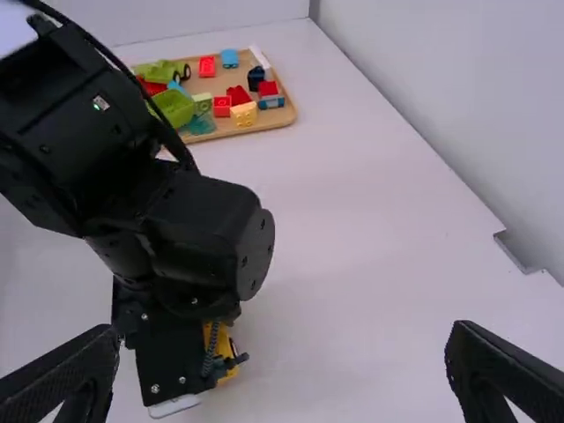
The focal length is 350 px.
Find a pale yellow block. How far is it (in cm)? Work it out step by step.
Pixel: (243, 114)
Opposite edges: (242, 104), (248, 126)
Span in the image = √((248 − 242)² + (126 − 104)²) = 23 px
True span ≈ 3.7 cm
Distance = focal length × true span ÷ span in the image = 350 × 3.7 ÷ 23 = 56.3 cm
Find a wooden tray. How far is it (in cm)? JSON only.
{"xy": [273, 118], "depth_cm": 61.4}
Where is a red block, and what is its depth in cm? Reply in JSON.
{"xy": [222, 103], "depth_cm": 60.3}
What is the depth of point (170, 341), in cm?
26.3
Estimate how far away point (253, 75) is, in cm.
63.8
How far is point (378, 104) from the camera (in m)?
0.653
